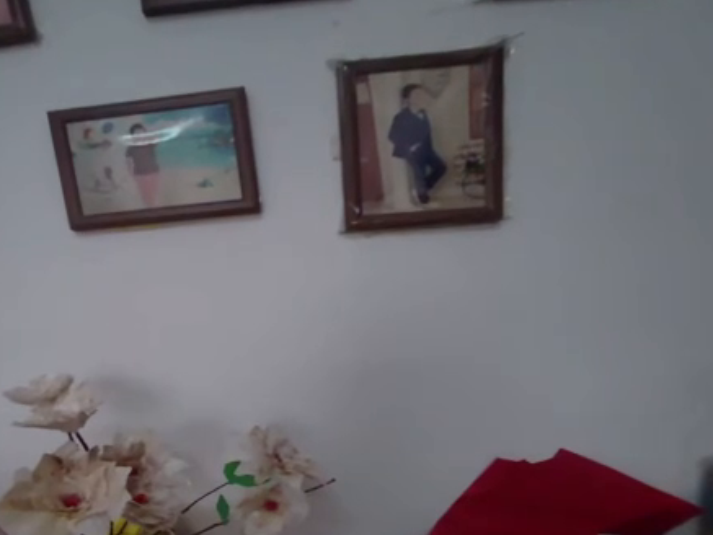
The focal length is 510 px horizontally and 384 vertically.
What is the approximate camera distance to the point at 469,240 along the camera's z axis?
0.583 m

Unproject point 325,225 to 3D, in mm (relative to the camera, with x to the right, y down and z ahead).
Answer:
(-34, -55, 569)

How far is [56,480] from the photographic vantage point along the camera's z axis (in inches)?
10.49

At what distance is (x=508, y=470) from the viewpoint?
0.559 metres

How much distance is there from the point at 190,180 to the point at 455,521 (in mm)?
569

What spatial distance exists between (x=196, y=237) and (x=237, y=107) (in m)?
0.167

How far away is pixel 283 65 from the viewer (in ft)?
1.927

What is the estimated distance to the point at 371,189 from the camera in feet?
1.892

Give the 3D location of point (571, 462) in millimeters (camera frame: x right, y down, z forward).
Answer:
(239, 285, 574)

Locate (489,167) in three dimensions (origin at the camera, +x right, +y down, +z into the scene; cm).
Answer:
(12.0, -11.9, 59.5)

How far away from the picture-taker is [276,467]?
0.359 meters

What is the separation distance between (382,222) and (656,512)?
1.708ft

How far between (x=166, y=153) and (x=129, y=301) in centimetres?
20.1

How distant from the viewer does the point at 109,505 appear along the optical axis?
252 millimetres

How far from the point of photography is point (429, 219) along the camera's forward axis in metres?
0.580

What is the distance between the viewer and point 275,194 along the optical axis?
567 millimetres
